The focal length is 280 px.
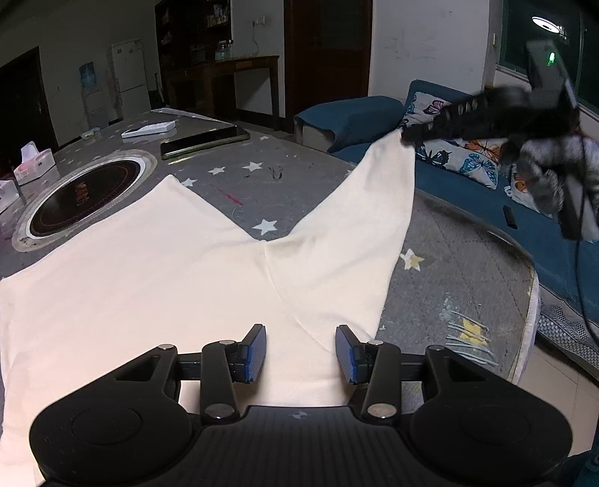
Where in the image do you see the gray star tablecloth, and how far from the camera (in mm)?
[262, 187], 326 mm

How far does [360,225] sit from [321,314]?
0.103m

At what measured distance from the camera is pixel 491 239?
260mm

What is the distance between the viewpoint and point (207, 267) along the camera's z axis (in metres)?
0.216

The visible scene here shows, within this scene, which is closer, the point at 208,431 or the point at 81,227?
the point at 208,431

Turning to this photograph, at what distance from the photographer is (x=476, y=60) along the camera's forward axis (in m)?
1.033

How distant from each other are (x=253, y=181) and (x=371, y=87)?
5.915ft

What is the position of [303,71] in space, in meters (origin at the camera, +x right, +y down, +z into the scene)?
(0.017, -1.680, 2.025)

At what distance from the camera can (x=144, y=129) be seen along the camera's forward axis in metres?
0.551

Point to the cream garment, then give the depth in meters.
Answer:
(157, 270), 0.217 meters

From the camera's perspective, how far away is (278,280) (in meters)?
0.200

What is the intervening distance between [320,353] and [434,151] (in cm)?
131.5

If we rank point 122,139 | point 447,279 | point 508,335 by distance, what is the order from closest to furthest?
point 508,335 → point 447,279 → point 122,139

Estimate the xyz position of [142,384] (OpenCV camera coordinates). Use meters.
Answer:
(-0.045, 0.034, 0.064)

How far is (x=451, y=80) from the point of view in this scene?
1213 millimetres

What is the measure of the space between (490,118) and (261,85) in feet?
9.059

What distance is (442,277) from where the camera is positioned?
0.219 meters

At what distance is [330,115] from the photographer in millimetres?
1120

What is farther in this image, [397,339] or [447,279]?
[447,279]
